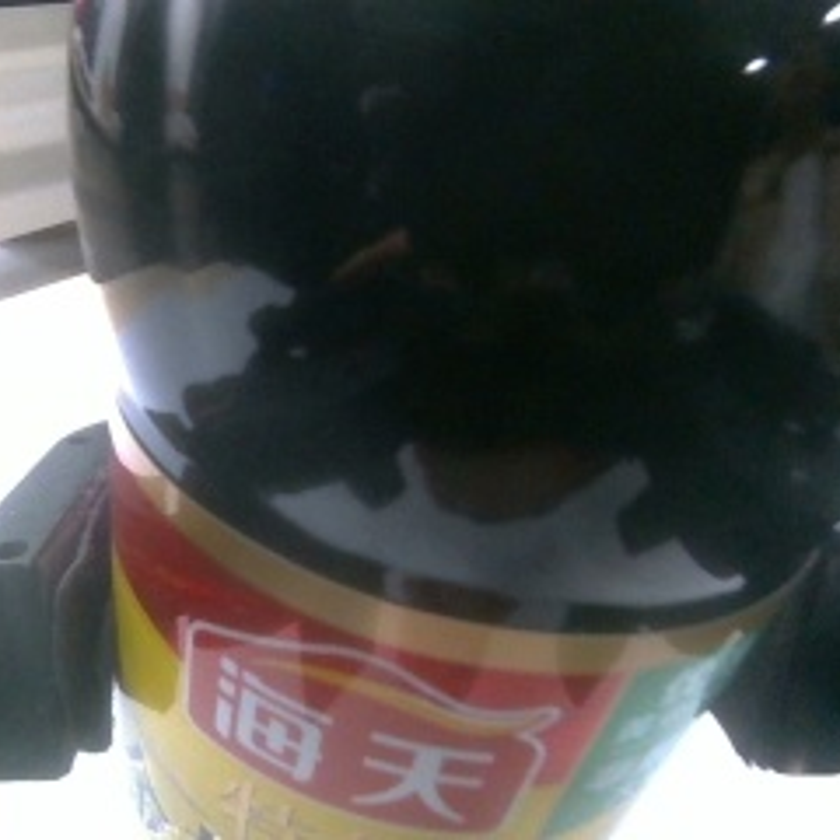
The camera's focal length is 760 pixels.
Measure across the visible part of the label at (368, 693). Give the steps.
Physical span ≈ 5.1 cm
Edge pixels: (120, 628), (651, 769)
Span in pixels = √((651 - 120)² + (769 - 628)²) = 549 px
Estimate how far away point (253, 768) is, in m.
0.068
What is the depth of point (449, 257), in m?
0.042
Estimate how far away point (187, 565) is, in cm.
6.2
